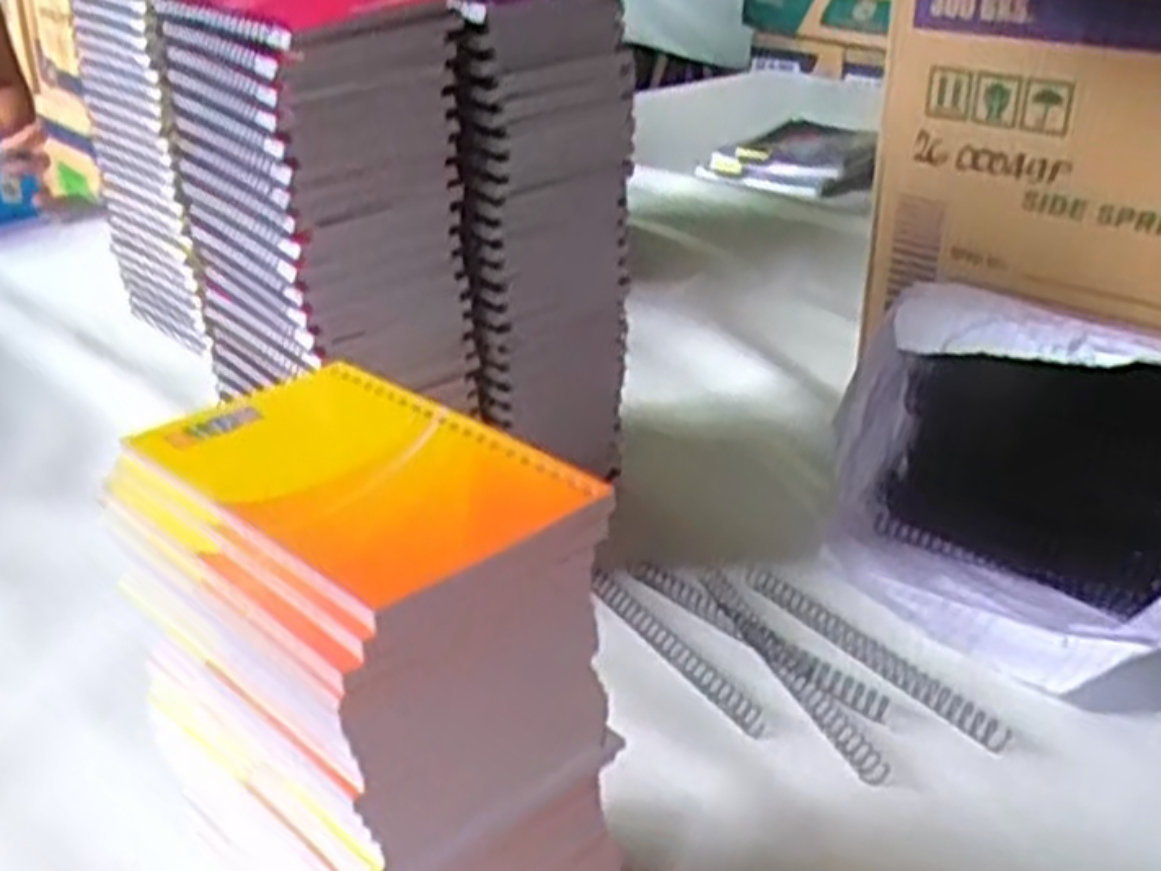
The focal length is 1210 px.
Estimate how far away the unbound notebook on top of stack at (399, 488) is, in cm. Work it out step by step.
Endpoints: (127, 439), (610, 503)
Real size ≈ 13.6 cm
Size in the image = √((610 − 127)² + (503 − 439)²) = 487 px
Distance = focal length × real size ÷ size in the image = 1210 × 13.6 ÷ 487 = 33.8 cm
